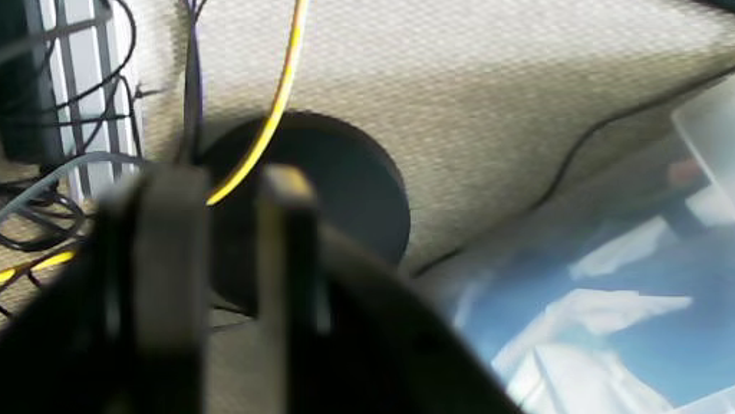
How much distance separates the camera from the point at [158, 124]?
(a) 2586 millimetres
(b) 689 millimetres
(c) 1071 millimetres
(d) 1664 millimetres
b

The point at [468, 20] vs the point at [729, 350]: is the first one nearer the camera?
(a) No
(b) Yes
a

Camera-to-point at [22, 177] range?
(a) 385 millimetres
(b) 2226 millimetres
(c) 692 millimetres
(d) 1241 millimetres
c

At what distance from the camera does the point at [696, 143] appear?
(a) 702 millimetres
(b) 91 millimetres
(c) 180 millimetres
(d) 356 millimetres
a

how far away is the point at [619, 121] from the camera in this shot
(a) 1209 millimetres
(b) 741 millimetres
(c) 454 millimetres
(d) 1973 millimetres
b

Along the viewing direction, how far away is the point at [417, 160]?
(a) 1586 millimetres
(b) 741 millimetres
b

